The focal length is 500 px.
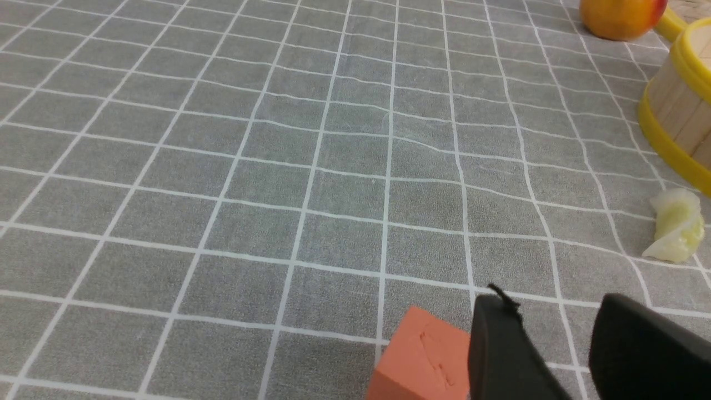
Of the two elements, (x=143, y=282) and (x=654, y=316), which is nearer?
(x=654, y=316)

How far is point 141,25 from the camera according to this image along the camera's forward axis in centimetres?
41.1

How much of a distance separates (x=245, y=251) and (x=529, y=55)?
0.34 meters

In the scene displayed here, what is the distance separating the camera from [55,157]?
0.955 feet

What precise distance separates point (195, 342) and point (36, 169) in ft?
0.48

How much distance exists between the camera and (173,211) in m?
0.28

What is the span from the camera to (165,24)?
1.370ft

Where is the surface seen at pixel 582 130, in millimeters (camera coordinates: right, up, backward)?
(174, 59, -391)

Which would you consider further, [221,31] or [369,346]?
[221,31]

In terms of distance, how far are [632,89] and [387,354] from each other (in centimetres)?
38.2

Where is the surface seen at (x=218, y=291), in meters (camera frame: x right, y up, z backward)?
(-0.068, -0.041, -0.243)

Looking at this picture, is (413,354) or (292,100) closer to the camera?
(413,354)

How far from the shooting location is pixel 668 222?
0.31 meters

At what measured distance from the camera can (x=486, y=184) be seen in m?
0.33

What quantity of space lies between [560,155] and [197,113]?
0.26 meters

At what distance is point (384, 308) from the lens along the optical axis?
0.25 m

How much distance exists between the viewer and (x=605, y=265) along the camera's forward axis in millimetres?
290
